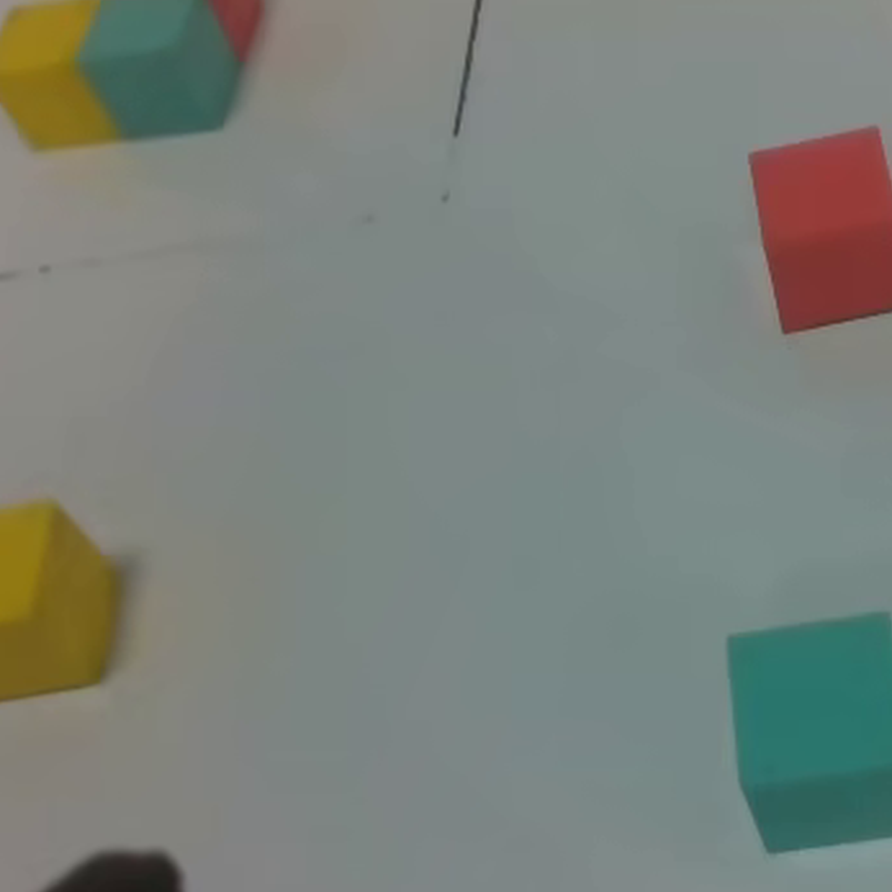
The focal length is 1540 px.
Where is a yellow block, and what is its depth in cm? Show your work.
Position in the image: (34, 70)
Opposite edges: (36, 5), (57, 147)
Span in pixels = sqrt((57 - 36)^2 + (147 - 5)^2) = 144 px
Real span: about 5.3 cm
Distance = focal length * real span / span in pixels = 1540 * 5.3 / 144 = 56.7 cm
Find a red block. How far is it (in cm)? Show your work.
Position in the image: (826, 206)
Opposite edges: (812, 139), (851, 318)
Span in pixels = sqrt((851 - 812)^2 + (318 - 139)^2) = 183 px
Real span: about 5.5 cm
Distance = focal length * real span / span in pixels = 1540 * 5.5 / 183 = 46.3 cm
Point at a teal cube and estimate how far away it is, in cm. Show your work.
Position in the image: (821, 721)
Opposite edges: (807, 626), (840, 842)
Span in pixels = sqrt((840 - 807)^2 + (842 - 626)^2) = 219 px
Real span: about 5.1 cm
Distance = focal length * real span / span in pixels = 1540 * 5.1 / 219 = 35.9 cm
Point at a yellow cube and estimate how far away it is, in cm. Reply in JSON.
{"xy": [11, 605], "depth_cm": 41.2}
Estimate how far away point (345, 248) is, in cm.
53.8
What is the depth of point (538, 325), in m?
0.497
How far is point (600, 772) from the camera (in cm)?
39.1
